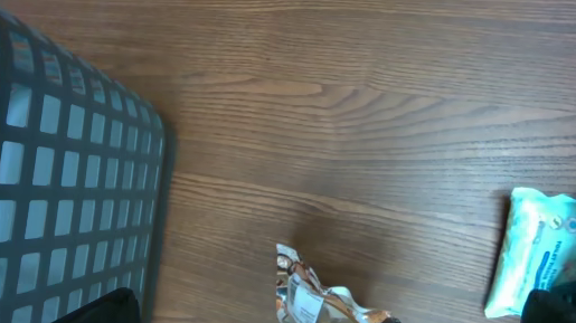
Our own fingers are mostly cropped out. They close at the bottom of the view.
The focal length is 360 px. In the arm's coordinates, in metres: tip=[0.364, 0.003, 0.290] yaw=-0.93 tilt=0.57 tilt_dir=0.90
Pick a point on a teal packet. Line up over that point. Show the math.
Teal packet: pixel (553, 221)
Spot straight below the gripper: (369, 238)
Gap right in the picture ≈ 0.167 m
Gap up in the picture ≈ 0.020 m
Picture right, in the arm's axes = (cos(yaw), sin(yaw)) = (cos(-0.93), sin(-0.93)) = (0.598, -0.802)
Picture up, in the arm's axes = (-sin(yaw), cos(yaw)) = (0.802, 0.598)
Move = gap right × picture right + gap up × picture up = 0.167 × (0.598, -0.802) + 0.020 × (0.802, 0.598) = (0.116, -0.122) m
Target = tip + move = (0.364, 0.003) + (0.116, -0.122) = (0.480, -0.119) m
Distance to move = √(0.116² + (-0.122)²) = 0.168 m
Lined up already (within 0.02 m)? 0.168 ≥ 0.02, so no
